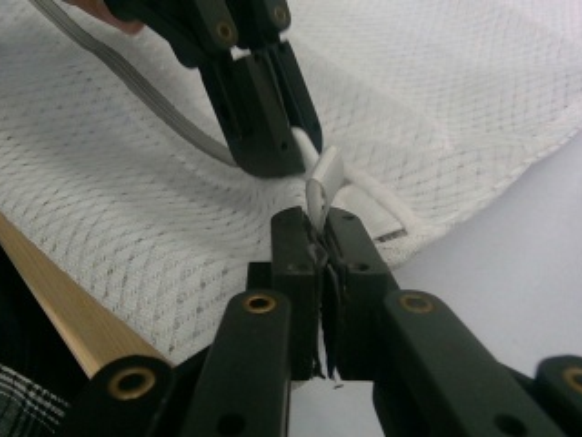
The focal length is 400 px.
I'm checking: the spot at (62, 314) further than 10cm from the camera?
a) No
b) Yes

b)

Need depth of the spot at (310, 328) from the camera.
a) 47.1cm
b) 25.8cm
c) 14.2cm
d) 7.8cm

d)

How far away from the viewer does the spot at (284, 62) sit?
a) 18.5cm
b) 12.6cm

b)

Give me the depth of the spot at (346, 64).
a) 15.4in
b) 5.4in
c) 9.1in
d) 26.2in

c)

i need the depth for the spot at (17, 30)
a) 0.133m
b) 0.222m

b)

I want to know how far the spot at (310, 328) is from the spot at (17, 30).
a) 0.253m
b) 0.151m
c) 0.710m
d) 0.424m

a)

